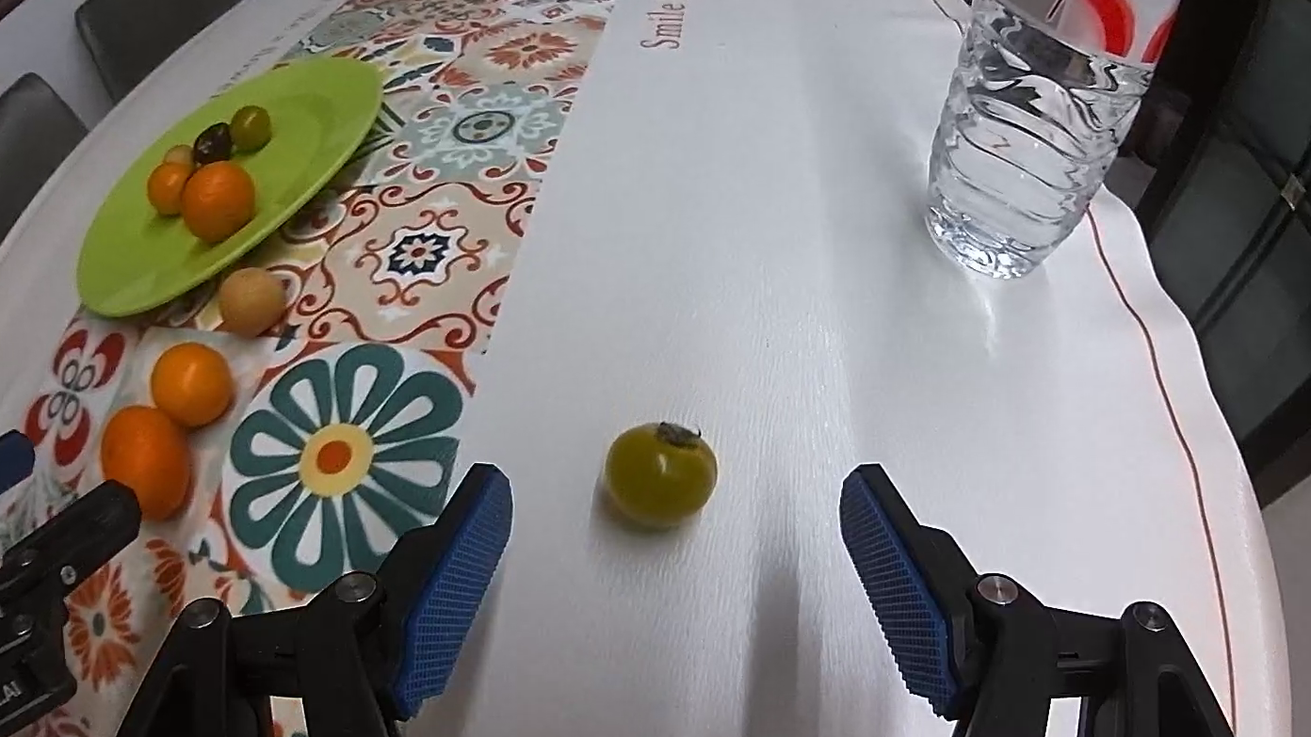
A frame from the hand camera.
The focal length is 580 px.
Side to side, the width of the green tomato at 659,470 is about 2.8 cm.
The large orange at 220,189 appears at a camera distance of 19.9 cm.
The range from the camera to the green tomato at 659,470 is 13.7 cm.
